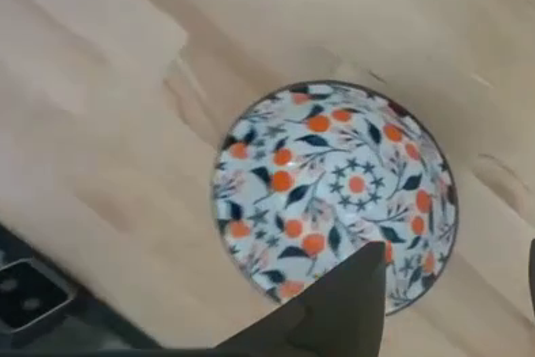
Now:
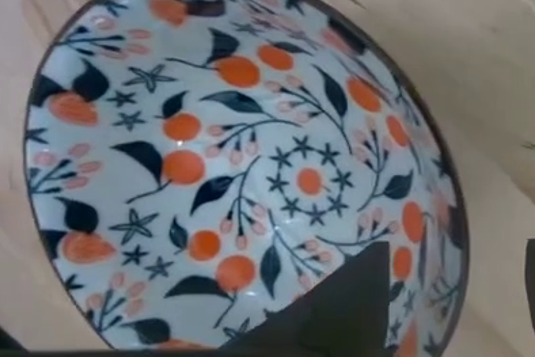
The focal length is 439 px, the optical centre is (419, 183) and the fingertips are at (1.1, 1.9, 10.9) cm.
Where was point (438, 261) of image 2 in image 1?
[441, 217]
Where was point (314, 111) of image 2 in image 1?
[360, 143]
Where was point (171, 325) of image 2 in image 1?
[284, 274]
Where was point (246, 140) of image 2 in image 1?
[317, 162]
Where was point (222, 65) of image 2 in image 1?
[309, 121]
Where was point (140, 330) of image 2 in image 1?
[270, 276]
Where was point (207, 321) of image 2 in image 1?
[302, 271]
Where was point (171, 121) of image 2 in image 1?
[277, 154]
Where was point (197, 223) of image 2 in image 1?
[288, 215]
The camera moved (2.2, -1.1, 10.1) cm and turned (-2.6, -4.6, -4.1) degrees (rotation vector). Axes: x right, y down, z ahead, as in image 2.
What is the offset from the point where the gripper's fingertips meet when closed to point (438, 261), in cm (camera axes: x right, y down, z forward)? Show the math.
In image 1: (441, 217)
Lens distortion: small
With the camera's turn undone = (441, 217) rotated by (2.6, 4.6, 4.1) degrees = (475, 200)
Disparity in y = 200 − 261 = -61 px
Pixels from centre = 200 − 183 = 17 px
Depth = (focal length × move down − pixels from centre × move ahead) ÷ disparity = (439 × (-1.1) − 17 × 10.1) ÷ (-61) = (-482.9 − 171.7) ÷ (-61) = -654.6 ÷ (-61) = 10.7 cm
Right of the camera = (x − centre x) × depth ÷ focal length = (438 − 419) × 10.7 ÷ 439 = 0.5 cm
Down from the camera = (y − centre y) × depth ÷ focal length = (261 − 183) × 10.7 ÷ 439 = 1.9 cm
Offset = (right, down, depth) − fingertips = (0.5, 1.9, 10.7) − (1.1, 1.9, 10.9) = (-0.6, 0.0, -0.2) cm
Is that point where the fingertips would close? yes
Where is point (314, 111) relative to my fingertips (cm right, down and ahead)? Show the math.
In image 1: (360, 143)
Lens distortion: small
With the camera's turn undone = (360, 143) rotated by (2.6, 4.6, 4.1) degrees = (399, 120)
Disparity in x = 399 − 314 = 85 px
Pixels from centre = 399 − 419 = -20 px
Depth = (focal length × move right − pixels from centre × move ahead) ÷ disparity = (439 × 2.2 − (-20) × 10.1) ÷ 85 = (965.8 − (-202)) ÷ 85 = 1167.8 ÷ 85 = 13.7 cm
Right of the camera = (x − centre x) × depth ÷ focal length = (314 − 419) × 13.7 ÷ 439 = -3.3 cm
Down from the camera = (y − centre y) × depth ÷ focal length = (111 − 183) × 13.7 ÷ 439 = -2.2 cm
Offset = (right, down, depth) − fingertips = (-3.3, -2.2, 13.7) − (1.1, 1.9, 10.9) = (-4.4, -4.1, 2.8) cm
Is that point where the fingertips would close? no
